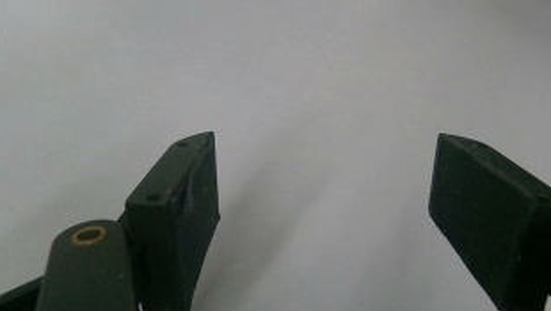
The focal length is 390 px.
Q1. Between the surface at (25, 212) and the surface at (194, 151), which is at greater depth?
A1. surface at (25, 212)

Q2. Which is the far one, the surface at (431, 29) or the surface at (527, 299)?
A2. surface at (431, 29)

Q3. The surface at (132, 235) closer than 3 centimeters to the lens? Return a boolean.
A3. false

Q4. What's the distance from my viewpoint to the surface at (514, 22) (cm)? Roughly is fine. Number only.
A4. 21

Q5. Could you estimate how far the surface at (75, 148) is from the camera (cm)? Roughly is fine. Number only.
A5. 14

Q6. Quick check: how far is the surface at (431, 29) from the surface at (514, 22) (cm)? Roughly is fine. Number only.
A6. 6

